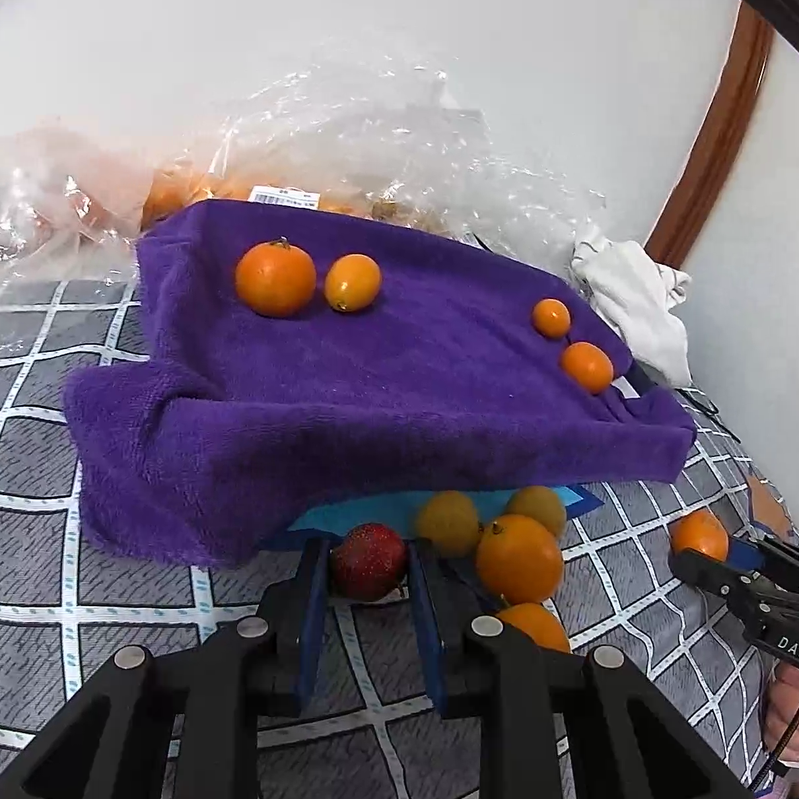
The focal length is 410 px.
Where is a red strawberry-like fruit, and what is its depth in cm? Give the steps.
Location: (368, 564)
Edge pixels: (368, 523), (368, 601)
Span in the image = 601 − 523 = 78 px
Actual span ≈ 2.3 cm
Depth = focal length × actual span / span in the image = 410 × 2.3 / 78 = 12.1 cm
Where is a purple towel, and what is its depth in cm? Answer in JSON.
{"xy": [250, 421], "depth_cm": 10.9}
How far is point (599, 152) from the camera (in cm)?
39.1
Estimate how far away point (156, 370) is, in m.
0.10
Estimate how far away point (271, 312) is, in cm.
19.7
